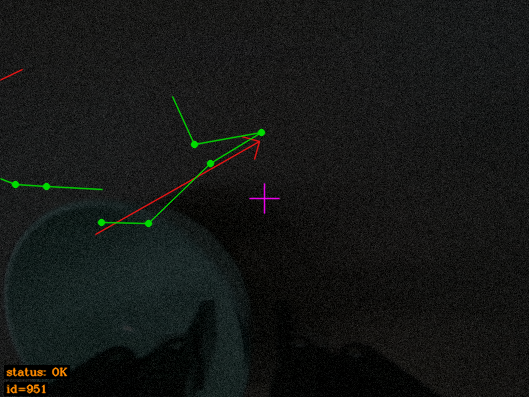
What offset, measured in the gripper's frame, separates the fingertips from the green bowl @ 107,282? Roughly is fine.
8 cm left, 1 cm up and 2 cm forward in the hand's frame.
